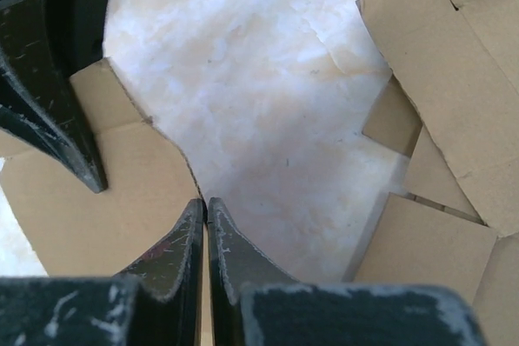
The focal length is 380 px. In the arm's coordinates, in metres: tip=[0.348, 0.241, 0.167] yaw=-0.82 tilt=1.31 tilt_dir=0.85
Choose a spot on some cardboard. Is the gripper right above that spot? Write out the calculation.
Cardboard: at (392, 127)
Spot straight below the gripper: (274, 261)
Offset right in the picture ≈ 0.094 m
Offset up in the picture ≈ 0.087 m
Picture right, in the arm's axes = (cos(yaw), sin(yaw)) = (cos(-0.82), sin(-0.82)) = (0.682, -0.731)
Picture up, in the arm's axes = (-sin(yaw), cos(yaw)) = (0.731, 0.682)
Move = offset right · picture right + offset up · picture up = 0.094 · (0.682, -0.731) + 0.087 · (0.731, 0.682) = (0.128, -0.009) m
Target = tip + move = (0.348, 0.241) + (0.128, -0.009) = (0.476, 0.232) m
Length of the move = √(0.128² + (-0.009)²) = 0.128 m
Lined up (within 0.02 m)? 0.128 ≥ 0.02, so no
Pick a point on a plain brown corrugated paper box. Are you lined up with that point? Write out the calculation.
Plain brown corrugated paper box: at (484, 56)
Spot straight below the gripper: (274, 261)
Offset right in the picture ≈ 0.153 m
Offset up in the picture ≈ 0.116 m
Picture right, in the arm's axes = (cos(yaw), sin(yaw)) = (cos(-0.82), sin(-0.82)) = (0.682, -0.731)
Picture up, in the arm's axes = (-sin(yaw), cos(yaw)) = (0.731, 0.682)
Move = offset right · picture right + offset up · picture up = 0.153 · (0.682, -0.731) + 0.116 · (0.731, 0.682) = (0.189, -0.033) m
Target = tip + move = (0.348, 0.241) + (0.189, -0.033) = (0.537, 0.208) m
Length of the move = √(0.189² + (-0.033)²) = 0.192 m
Lined up (within 0.02 m)? 0.192 ≥ 0.02, so no
